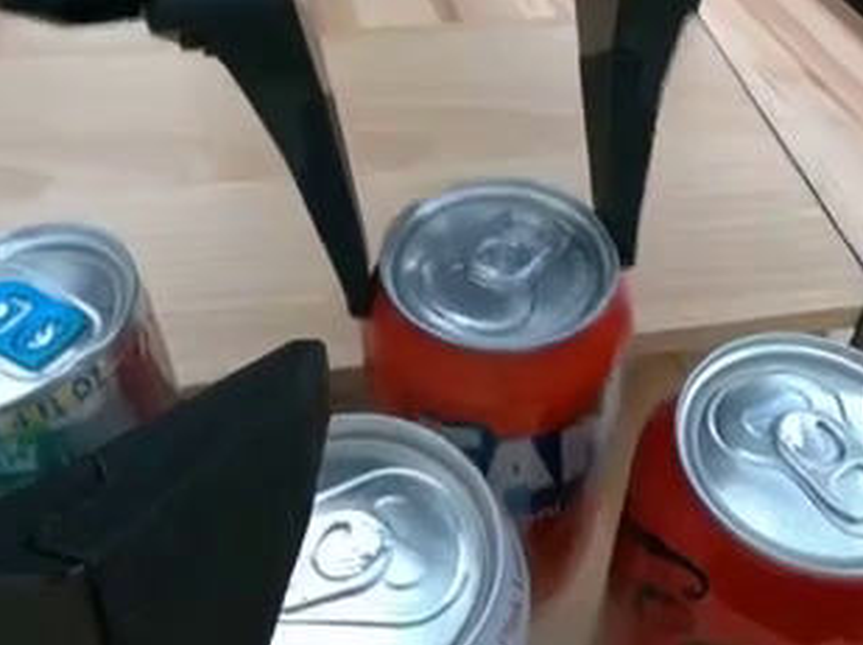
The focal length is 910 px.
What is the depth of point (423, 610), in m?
0.146
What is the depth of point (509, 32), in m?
0.420
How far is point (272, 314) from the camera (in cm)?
28.8
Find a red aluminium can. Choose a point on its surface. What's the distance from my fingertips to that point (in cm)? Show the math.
Where the fingertips would meet: at (610, 368), depth ≈ 10.9 cm
Red aluminium can: at (495, 356), depth ≈ 18.8 cm
Ahead = object depth − fingertip depth = 18.8 − 10.9 = 7.9 cm
Right of the fingertips ≈ -1.6 cm
Down from the fingertips ≈ 1.1 cm
Distance = √(ahead² + right² + down²) = √(7.9² + (-1.6)² + 1.1²) = 8.1 cm
